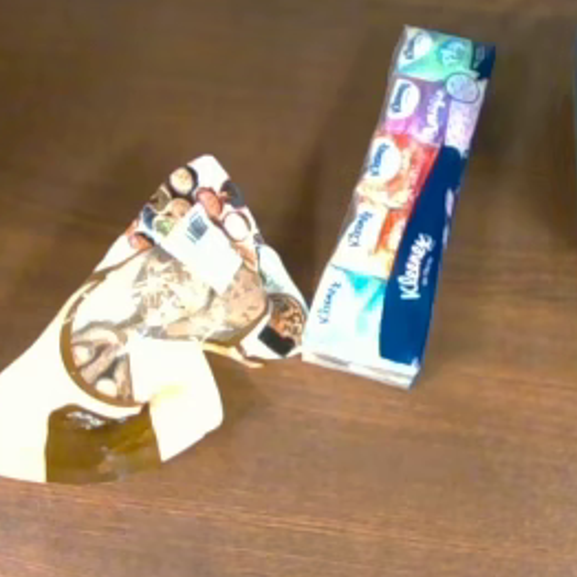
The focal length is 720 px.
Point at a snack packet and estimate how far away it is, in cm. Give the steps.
Pixel: (100, 406)
Edges: (45, 481), (259, 232)
Size in the image = sqrt((259 - 45)^2 + (481 - 232)^2) = 328 px
Actual size ≈ 19.3 cm
Depth = focal length * actual size / size in the image = 720 * 19.3 / 328 = 42.4 cm
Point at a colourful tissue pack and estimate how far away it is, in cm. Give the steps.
Pixel: (373, 300)
Edges: (355, 192), (449, 217)
Size in the image = sqrt((449 - 355)^2 + (217 - 192)^2) = 97 px
Actual size ≈ 6.4 cm
Depth = focal length * actual size / size in the image = 720 * 6.4 / 97 = 47.5 cm
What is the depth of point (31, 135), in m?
0.569
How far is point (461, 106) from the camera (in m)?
0.508
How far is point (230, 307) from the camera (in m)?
0.459
